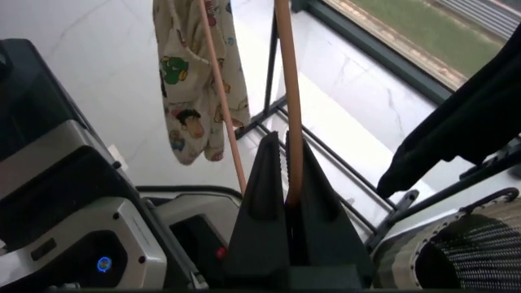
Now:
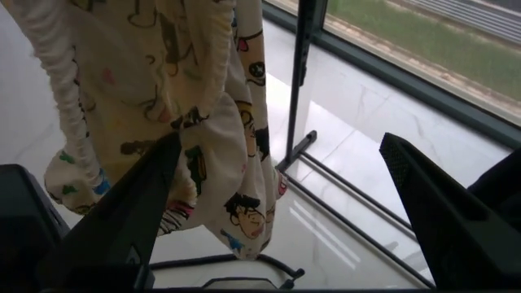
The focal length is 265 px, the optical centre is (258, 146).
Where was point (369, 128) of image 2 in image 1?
[343, 95]
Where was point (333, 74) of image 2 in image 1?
[321, 42]
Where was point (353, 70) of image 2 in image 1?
[341, 41]
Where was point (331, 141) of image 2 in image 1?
[307, 102]
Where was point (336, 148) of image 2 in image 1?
[312, 108]
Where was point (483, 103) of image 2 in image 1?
[450, 84]
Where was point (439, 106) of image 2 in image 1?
[411, 82]
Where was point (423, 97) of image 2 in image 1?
[399, 72]
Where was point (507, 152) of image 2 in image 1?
hidden
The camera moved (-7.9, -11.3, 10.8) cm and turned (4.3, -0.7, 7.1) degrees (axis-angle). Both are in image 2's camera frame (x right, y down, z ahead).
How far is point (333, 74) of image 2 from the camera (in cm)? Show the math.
In image 1: (321, 42)
Lens distortion: small
With the camera's turn undone = (321, 42) rotated by (-4.3, 0.7, -7.1) degrees = (311, 57)
Disparity in x = 311 - 333 = -22 px
Pixels from centre = 311 - 258 = 53 px
Depth = (focal length * move right - pixels from centre * move ahead) / disparity = (265 * (-7.9) - 53 * 10.8) / (-22) = (-2093.5 - 572.4) / (-22) = -2665.9 / (-22) = 121.2 cm
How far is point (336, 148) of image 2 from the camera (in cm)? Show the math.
In image 1: (312, 108)
Lens distortion: small
With the camera's turn undone = (312, 108) rotated by (-4.3, 0.7, -7.1) degrees = (311, 121)
Disparity in y = 121 - 148 = -27 px
Pixels from centre = 121 - 146 = -25 px
Depth = (focal length * move down - pixels from centre * move ahead) / disparity = (265 * (-11.3) - (-25) * 10.8) / (-27) = (-2994.5 - (-270)) / (-27) = -2724.5 / (-27) = 100.9 cm
